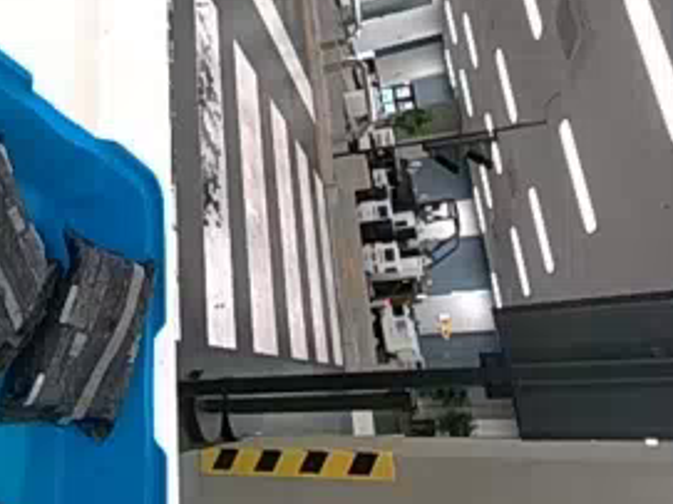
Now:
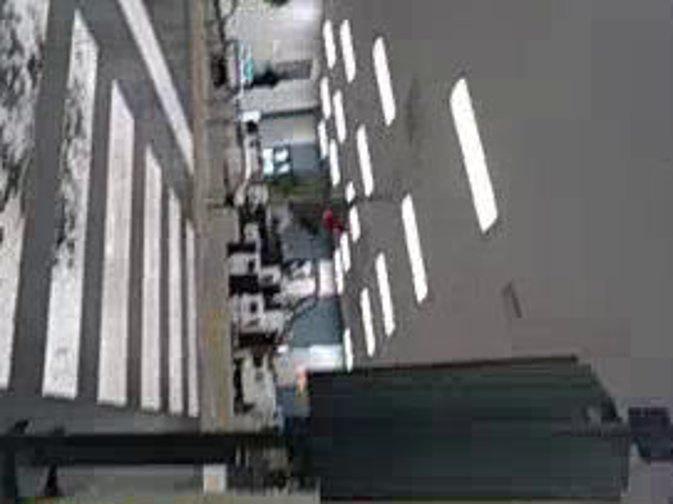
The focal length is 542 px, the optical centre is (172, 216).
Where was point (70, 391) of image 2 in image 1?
[231, 342]
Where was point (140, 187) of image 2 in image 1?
[269, 143]
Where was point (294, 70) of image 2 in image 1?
out of view
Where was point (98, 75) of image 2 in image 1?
[220, 33]
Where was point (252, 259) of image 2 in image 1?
[382, 205]
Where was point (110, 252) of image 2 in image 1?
[250, 209]
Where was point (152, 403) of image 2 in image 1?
[301, 354]
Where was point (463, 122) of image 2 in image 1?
[640, 21]
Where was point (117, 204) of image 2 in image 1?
[251, 161]
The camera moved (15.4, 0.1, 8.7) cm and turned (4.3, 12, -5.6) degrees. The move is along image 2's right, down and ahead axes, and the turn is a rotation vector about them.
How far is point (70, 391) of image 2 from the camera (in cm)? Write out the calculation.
Match in image 1: (231, 342)
Lens distortion: small
Without the rotation = (231, 342) rotated by (-4.3, -12, 5.6) degrees = (102, 386)
Parallax in x = 102 - 70 = 32 px
Pixels from centre = 102 - 172 = -70 px
Depth = (focal length * move right - pixels from centre * move ahead) / parallax = (542 * 15.4 - (-70) * 8.7) / 32 = (8346.8 - (-609)) / 32 = 8955.8 / 32 = 279.9 cm
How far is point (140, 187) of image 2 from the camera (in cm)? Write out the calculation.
Match in image 1: (269, 143)
Lens distortion: small
Without the rotation = (269, 143) rotated by (-4.3, -12, 5.6) degrees = (159, 189)
Parallax in x = 159 - 140 = 19 px
Pixels from centre = 159 - 172 = -13 px
Depth = (focal length * move right - pixels from centre * move ahead) / parallax = (542 * 15.4 - (-13) * 8.7) / 19 = (8346.8 - (-113.1)) / 19 = 8459.9 / 19 = 445.3 cm
